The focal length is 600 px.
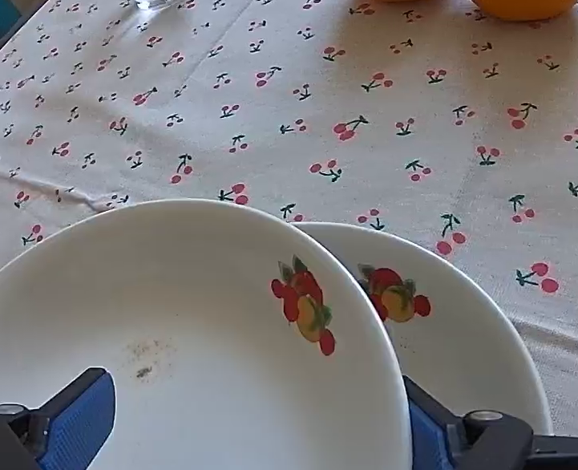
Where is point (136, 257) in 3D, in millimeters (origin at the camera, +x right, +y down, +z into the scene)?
(-46, 7, 179)

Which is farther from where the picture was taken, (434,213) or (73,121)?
(73,121)

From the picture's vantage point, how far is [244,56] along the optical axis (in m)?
0.365

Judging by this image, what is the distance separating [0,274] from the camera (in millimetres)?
176

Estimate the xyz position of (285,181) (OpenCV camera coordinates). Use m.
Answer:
(-0.002, -0.026, 0.290)

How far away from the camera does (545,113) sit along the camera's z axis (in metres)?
0.263

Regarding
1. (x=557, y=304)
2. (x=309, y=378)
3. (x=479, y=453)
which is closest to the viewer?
(x=479, y=453)

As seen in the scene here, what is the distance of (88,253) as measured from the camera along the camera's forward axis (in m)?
0.180

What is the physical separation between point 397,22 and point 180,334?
24.9 cm

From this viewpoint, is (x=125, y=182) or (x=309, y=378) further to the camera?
(x=125, y=182)

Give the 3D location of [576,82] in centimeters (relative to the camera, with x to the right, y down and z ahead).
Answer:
(14.4, -7.6, 26.7)

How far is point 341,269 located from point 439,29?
23.2 centimetres

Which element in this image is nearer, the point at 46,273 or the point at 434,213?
the point at 46,273

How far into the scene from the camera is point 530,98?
0.890ft

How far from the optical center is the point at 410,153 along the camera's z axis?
0.275 meters

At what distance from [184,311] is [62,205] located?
0.652ft

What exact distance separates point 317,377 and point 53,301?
90 mm

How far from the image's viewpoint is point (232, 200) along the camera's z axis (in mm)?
294

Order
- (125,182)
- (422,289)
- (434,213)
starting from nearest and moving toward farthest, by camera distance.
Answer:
(422,289), (434,213), (125,182)

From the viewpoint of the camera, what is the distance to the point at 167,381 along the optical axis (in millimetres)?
162

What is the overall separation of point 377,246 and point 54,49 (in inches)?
15.96

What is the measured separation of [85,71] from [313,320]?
0.355 m

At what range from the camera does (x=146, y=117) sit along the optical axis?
0.359m
